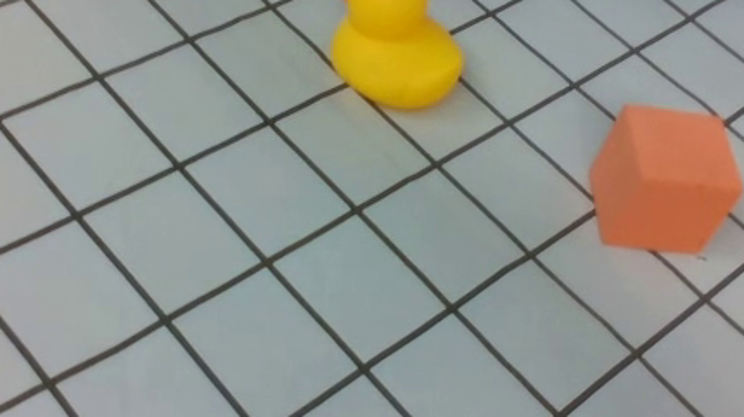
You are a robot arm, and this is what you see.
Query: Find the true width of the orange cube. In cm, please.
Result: 5.5
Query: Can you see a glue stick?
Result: no
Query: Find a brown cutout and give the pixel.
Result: can't see any brown cutout
